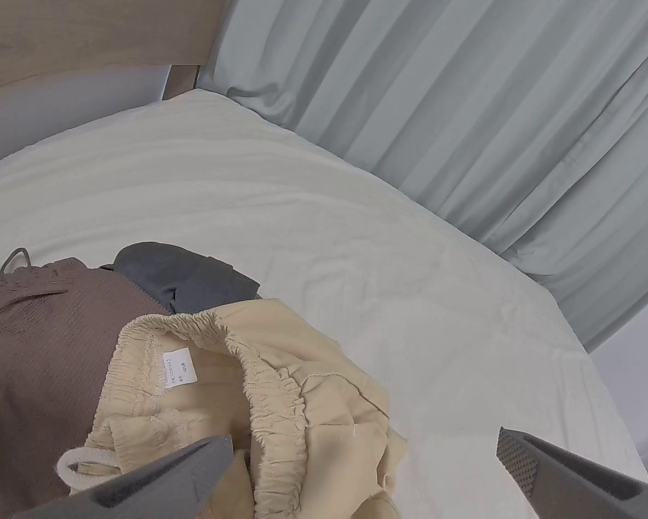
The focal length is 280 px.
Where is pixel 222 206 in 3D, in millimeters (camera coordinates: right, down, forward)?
(-166, -87, 459)

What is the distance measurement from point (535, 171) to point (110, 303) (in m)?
1.41

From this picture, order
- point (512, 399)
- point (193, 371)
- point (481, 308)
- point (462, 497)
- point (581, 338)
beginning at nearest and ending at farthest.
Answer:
point (193, 371), point (462, 497), point (512, 399), point (481, 308), point (581, 338)

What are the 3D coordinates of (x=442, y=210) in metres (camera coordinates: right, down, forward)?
(0.504, -0.222, 1.161)

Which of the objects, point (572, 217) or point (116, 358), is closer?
point (116, 358)

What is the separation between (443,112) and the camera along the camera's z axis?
946mm

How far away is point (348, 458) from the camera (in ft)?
0.42

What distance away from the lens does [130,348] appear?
17.9cm

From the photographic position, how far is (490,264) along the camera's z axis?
1.02 metres

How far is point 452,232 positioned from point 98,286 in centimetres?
111.7

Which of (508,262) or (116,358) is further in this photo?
(508,262)

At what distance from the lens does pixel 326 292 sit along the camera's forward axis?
0.42 metres

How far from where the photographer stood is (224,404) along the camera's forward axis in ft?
0.62

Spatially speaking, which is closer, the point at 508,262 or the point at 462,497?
the point at 462,497

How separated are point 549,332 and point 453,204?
25.76 inches

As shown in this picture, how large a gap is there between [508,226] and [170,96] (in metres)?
1.47

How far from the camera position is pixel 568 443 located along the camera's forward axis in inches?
14.83

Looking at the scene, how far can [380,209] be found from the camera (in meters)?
0.82

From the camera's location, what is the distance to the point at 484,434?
32.6 centimetres

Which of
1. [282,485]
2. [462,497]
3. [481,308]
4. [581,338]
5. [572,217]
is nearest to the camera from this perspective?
[282,485]

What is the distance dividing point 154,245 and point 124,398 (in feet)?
0.55

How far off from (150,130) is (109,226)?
1.158 feet

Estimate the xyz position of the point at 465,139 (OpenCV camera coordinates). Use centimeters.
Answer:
(54.0, -48.6, 99.8)
